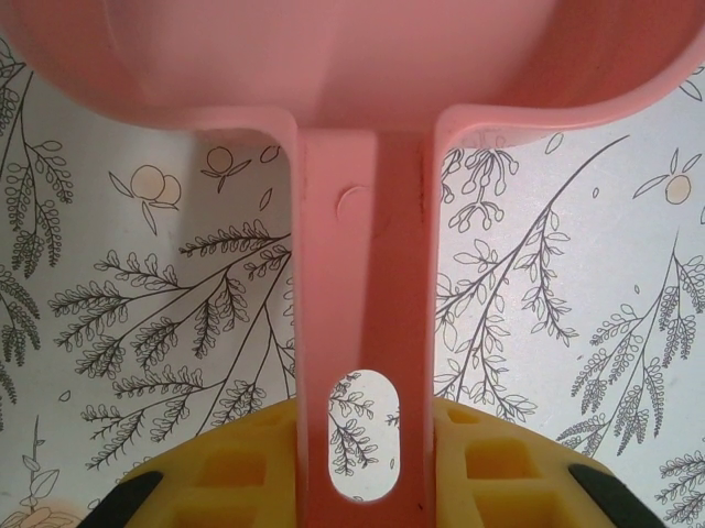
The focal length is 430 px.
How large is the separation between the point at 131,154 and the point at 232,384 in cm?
7.1

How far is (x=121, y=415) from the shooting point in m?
0.128

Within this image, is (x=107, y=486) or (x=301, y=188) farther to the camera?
(x=107, y=486)

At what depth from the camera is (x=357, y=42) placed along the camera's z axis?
110 mm

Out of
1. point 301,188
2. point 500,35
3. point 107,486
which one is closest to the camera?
point 301,188

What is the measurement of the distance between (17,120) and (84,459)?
0.326ft

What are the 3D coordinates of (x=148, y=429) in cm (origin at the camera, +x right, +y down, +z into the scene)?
(-6.4, 5.0, 13.0)

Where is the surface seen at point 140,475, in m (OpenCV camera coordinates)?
(-0.032, 0.031, 0.063)

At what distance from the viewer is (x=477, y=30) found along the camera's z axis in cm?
11.1

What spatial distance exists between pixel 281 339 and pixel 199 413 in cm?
3.5

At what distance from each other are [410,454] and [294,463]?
0.067ft

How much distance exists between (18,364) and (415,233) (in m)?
0.122

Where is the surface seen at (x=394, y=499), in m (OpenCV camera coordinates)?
(0.007, 0.041, 0.074)

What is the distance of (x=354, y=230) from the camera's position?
0.261 ft

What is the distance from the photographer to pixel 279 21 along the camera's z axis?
109 millimetres

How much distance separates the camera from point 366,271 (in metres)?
0.080

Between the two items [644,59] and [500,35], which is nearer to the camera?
[644,59]

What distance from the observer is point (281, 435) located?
2.93 inches

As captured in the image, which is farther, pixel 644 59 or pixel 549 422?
pixel 549 422

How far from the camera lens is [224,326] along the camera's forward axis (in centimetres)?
12.5

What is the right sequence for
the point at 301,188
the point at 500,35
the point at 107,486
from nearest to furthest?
the point at 301,188, the point at 500,35, the point at 107,486

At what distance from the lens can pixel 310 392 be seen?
7.6cm
